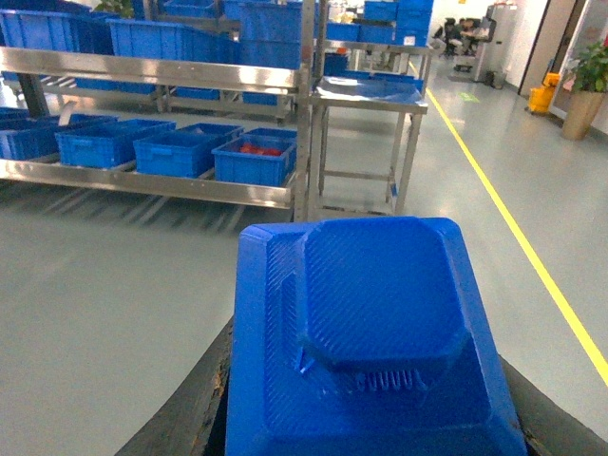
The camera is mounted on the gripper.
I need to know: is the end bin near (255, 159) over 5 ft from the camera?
yes
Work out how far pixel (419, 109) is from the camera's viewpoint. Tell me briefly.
5.8 ft.
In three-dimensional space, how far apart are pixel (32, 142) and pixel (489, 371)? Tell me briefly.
Roughly 8.3 ft.
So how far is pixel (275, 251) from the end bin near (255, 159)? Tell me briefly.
About 6.1 ft, straight-line.
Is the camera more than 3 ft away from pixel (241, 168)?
yes
